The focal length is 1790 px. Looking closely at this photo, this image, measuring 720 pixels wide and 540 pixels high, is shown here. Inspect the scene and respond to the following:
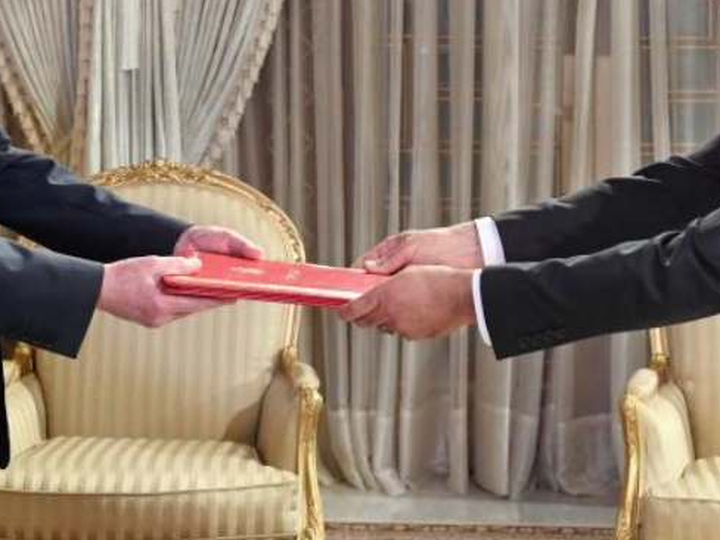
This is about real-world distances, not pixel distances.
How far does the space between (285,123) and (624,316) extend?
9.25 ft

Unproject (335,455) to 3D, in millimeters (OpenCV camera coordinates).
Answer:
(-71, 533, 5194)

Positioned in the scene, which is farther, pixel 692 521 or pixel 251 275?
pixel 692 521

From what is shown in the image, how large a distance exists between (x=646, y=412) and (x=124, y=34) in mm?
1888

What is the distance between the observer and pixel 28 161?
9.34 ft

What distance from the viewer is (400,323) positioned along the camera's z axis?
8.65ft

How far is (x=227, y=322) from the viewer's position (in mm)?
4177

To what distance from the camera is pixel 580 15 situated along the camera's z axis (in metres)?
4.92

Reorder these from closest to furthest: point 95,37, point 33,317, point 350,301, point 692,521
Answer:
point 33,317, point 350,301, point 692,521, point 95,37

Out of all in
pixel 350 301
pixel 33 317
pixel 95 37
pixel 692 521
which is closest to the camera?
pixel 33 317

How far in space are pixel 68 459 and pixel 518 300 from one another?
5.22 ft

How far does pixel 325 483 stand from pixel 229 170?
3.10 ft

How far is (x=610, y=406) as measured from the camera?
17.0 ft

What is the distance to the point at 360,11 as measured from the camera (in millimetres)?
5001

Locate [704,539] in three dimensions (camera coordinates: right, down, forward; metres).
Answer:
(0.69, 0.54, 3.62)

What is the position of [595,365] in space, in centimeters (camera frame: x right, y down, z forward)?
(68, 27, 519)

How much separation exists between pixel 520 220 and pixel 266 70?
2.29 meters

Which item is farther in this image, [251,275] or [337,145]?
[337,145]

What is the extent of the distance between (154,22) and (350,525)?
1.47m

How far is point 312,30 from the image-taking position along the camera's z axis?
510 cm

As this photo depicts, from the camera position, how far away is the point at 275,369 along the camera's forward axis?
4.14 metres

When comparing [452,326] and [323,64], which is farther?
[323,64]

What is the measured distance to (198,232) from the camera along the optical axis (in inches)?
112
